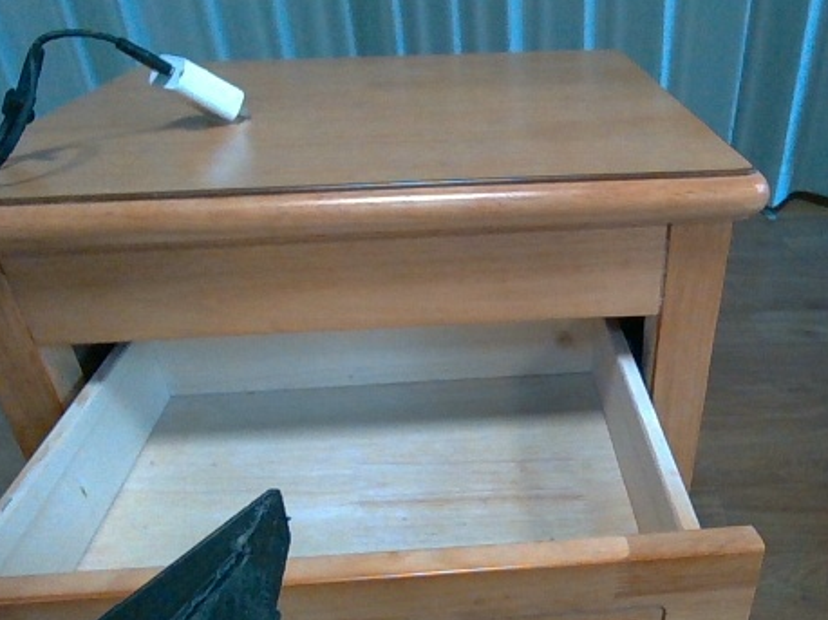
Question: does the gripper need to shift right to line up with the drawer located at (508,581)
Answer: no

Question: how far ahead along the gripper direction is the drawer located at (508,581)
Use cm. Roughly is fine.
Answer: 13cm

